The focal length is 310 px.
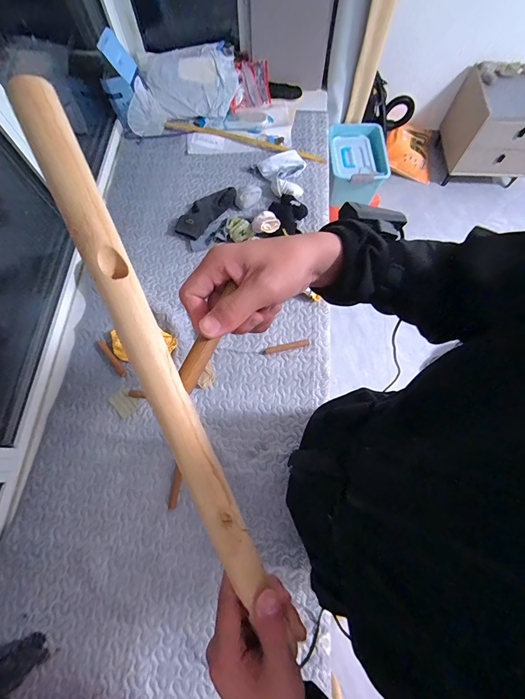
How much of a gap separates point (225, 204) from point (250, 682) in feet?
3.340

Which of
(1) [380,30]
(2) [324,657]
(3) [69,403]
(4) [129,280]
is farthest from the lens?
(1) [380,30]

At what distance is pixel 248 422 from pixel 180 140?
0.972 meters

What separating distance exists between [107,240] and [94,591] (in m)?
0.761

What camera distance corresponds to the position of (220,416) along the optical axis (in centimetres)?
75.3

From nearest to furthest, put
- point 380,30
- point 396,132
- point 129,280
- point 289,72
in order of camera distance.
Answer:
point 129,280 < point 380,30 < point 289,72 < point 396,132

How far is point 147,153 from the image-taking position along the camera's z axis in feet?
3.415

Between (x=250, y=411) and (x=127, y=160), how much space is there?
36.84 inches

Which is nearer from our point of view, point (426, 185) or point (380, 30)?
point (380, 30)

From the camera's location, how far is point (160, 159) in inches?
40.55

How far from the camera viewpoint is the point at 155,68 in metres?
1.037

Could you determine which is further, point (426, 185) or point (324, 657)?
point (426, 185)

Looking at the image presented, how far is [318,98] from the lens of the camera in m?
1.140

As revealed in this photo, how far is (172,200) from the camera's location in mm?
967

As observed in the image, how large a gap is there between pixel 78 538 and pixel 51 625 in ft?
0.519

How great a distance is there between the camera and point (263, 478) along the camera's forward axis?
70.7 centimetres

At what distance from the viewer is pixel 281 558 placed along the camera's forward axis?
651mm

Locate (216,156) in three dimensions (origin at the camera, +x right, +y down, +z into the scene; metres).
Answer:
(-0.157, -0.654, 1.035)

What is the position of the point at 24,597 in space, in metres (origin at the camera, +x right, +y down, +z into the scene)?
(-0.492, 0.513, 0.631)

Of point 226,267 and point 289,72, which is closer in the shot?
point 226,267

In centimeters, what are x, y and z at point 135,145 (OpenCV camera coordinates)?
(-43.5, -70.2, 104.9)

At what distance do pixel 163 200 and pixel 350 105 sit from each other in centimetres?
83.1

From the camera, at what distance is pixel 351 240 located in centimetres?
28.2
